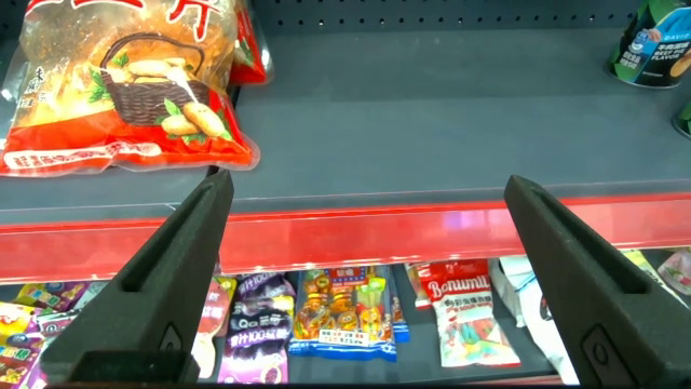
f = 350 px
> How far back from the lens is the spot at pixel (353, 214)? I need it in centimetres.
22.4 centimetres from the camera.
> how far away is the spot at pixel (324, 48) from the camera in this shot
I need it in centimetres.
Roughly 40.2 centimetres from the viewpoint.
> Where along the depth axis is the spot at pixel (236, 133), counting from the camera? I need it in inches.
That's 10.1 inches.
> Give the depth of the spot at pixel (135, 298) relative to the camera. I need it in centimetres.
Roughly 7.4 centimetres from the viewpoint.
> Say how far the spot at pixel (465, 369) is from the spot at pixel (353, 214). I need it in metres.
They're about 0.428 metres apart.
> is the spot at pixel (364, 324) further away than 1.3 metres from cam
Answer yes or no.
no
